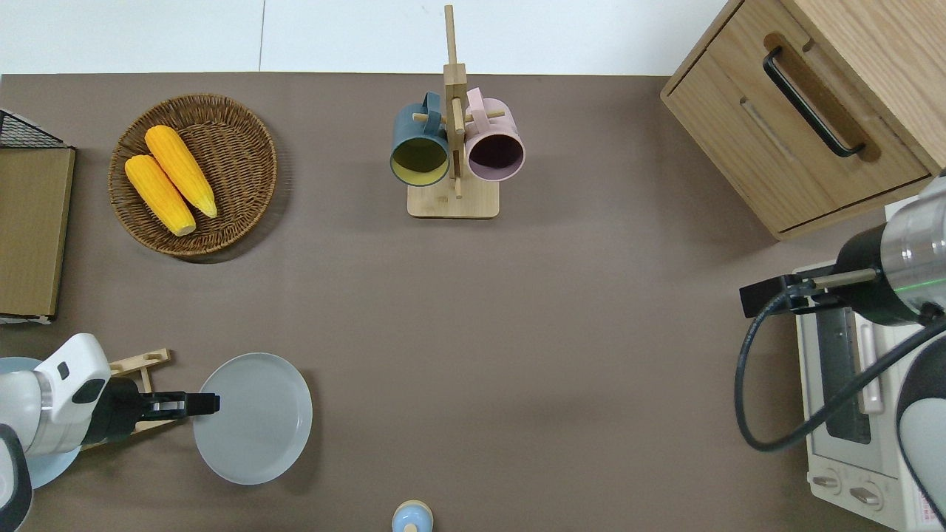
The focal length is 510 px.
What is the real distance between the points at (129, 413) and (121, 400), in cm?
1.8
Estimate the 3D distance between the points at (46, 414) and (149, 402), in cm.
10.6
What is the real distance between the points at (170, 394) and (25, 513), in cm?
20.2
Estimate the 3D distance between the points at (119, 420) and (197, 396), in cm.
9.0
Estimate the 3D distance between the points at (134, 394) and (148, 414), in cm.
2.9
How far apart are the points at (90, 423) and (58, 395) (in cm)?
6.0
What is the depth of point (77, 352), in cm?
53.5
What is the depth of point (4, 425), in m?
0.47
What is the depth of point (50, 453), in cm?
53.0
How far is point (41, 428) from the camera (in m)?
0.51
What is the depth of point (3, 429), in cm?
46.4
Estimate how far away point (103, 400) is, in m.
0.56
